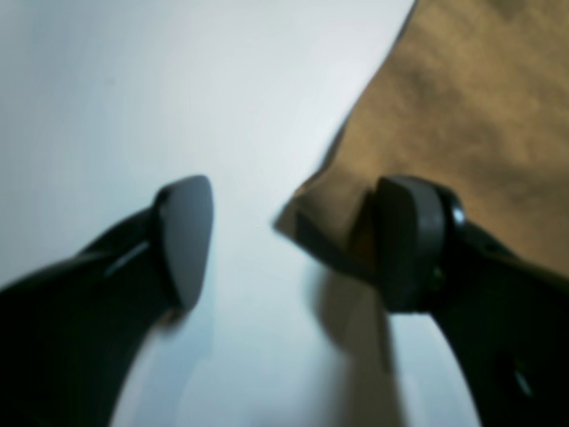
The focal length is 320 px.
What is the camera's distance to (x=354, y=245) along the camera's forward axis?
0.385ft

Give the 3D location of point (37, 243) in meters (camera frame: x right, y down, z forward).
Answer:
(-0.088, 0.011, 0.117)

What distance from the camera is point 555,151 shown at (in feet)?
0.45

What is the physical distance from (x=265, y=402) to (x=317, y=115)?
110 mm

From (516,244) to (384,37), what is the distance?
4.25 inches

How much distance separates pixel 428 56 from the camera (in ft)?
0.47

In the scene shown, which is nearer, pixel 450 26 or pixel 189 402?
pixel 189 402

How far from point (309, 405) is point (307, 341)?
0.81 inches

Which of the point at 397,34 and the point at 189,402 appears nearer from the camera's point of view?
the point at 189,402

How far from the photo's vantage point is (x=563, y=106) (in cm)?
14.4

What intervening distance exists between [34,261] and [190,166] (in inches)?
2.49

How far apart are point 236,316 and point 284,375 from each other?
0.085ft

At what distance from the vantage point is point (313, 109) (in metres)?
0.14

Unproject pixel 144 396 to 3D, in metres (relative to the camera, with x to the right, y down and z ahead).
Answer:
(-0.046, 0.060, 0.106)

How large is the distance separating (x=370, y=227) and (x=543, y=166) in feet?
0.28

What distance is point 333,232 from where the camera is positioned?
0.12 m

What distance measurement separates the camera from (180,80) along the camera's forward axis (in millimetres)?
136

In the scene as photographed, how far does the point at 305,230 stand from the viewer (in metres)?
0.12

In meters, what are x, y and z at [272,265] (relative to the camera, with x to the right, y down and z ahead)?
(-0.004, 0.019, 0.119)

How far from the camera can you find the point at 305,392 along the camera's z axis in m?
0.11
